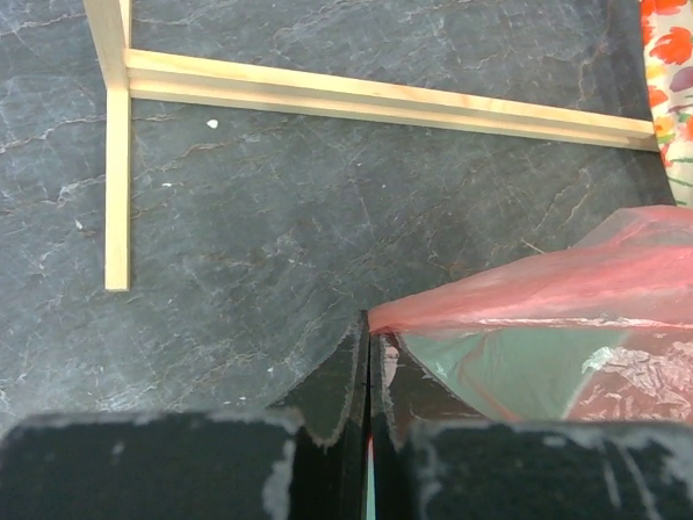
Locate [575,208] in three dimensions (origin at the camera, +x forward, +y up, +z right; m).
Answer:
(0.467, 0.050, 0.219)

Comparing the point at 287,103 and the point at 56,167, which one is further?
the point at 287,103

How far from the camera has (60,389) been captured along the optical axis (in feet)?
1.027

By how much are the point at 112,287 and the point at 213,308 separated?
65mm

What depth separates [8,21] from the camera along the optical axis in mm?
328

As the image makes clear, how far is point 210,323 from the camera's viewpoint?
346 millimetres

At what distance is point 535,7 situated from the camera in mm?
481

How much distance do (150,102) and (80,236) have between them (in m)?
0.101

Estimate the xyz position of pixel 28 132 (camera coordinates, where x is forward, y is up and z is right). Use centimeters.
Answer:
(32.4, 8.0, -19.9)

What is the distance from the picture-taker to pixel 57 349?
0.315 metres

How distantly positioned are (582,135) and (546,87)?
5.9 centimetres

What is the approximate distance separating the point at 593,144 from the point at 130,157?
1.352 ft

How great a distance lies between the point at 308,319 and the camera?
36.8 centimetres

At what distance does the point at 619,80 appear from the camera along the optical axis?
509 millimetres

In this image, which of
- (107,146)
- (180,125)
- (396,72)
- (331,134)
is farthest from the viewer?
(396,72)

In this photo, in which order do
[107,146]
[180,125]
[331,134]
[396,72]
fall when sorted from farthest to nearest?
[396,72], [331,134], [180,125], [107,146]

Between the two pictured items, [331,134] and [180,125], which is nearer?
[180,125]

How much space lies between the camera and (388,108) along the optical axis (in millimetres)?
385

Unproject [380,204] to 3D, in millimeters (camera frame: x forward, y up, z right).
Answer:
(399, 44, 27)

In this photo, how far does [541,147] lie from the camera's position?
46.2 centimetres

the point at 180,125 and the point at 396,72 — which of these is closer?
the point at 180,125

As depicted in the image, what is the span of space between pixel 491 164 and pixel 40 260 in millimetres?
350

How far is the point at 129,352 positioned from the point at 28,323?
59 mm
